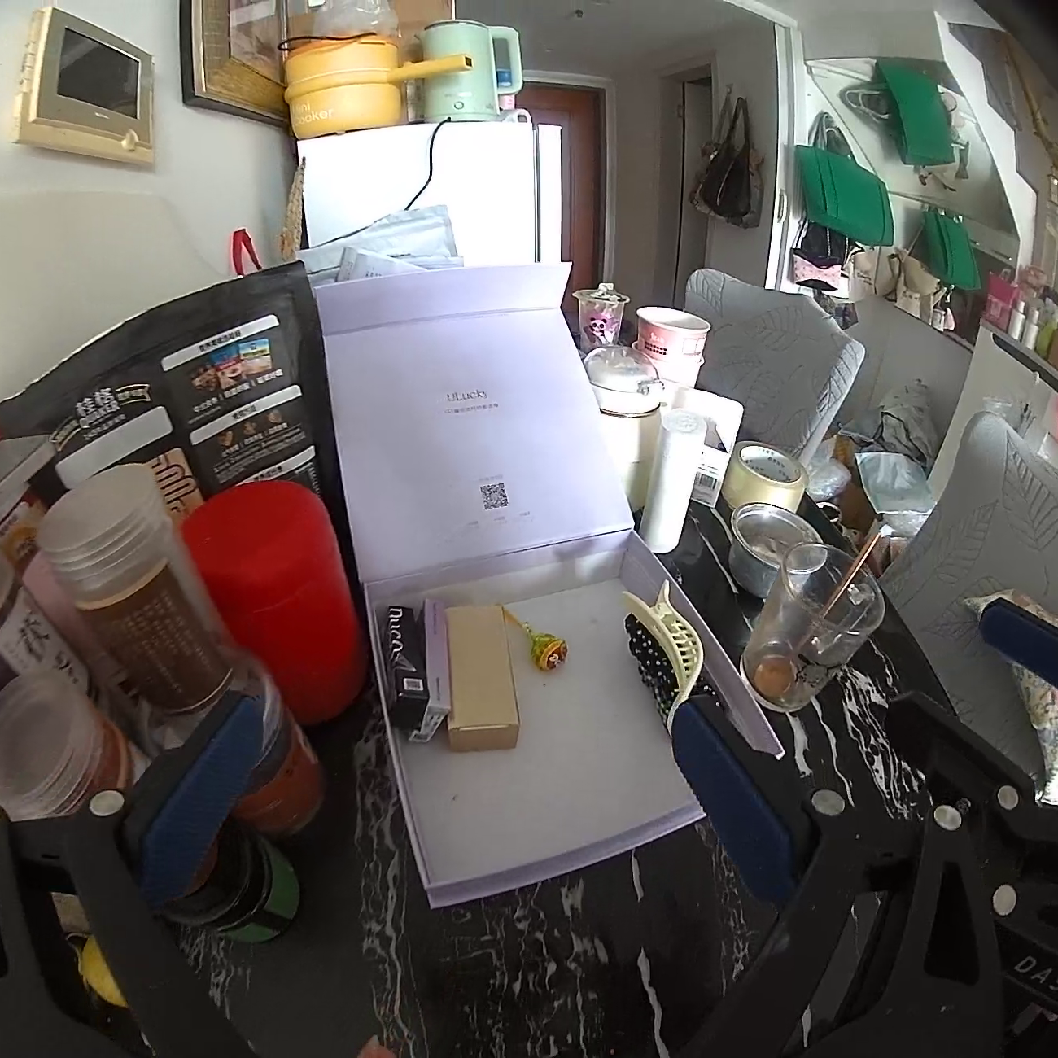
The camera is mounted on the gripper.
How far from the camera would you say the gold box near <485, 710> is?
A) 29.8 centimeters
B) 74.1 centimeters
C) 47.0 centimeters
A
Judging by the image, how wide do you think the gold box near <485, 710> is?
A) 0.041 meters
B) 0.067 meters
A
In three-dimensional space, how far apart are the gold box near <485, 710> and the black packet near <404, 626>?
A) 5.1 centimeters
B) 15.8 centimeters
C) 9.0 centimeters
C
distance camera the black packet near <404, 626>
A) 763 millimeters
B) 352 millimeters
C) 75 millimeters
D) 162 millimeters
B
